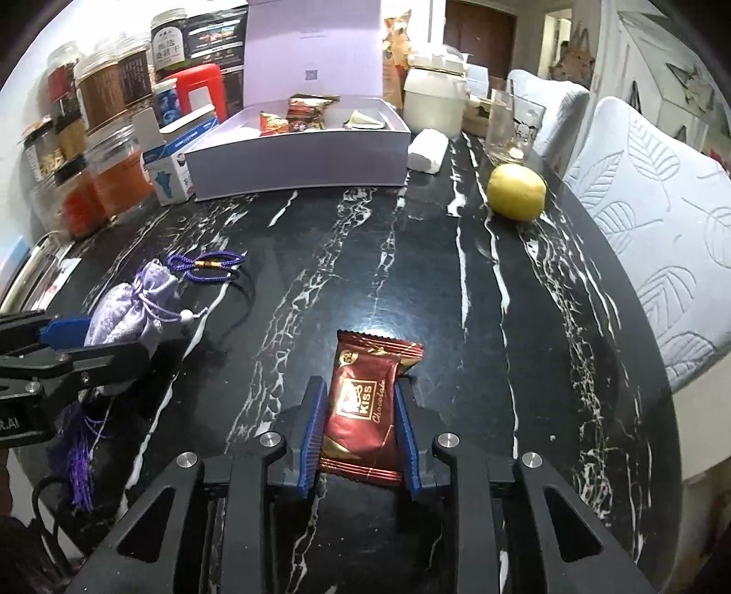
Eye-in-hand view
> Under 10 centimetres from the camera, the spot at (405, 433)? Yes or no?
yes
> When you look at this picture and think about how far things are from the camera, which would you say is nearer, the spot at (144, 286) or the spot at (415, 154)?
the spot at (144, 286)
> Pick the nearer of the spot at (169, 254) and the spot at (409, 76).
the spot at (169, 254)
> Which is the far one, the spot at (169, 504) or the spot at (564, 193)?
the spot at (564, 193)
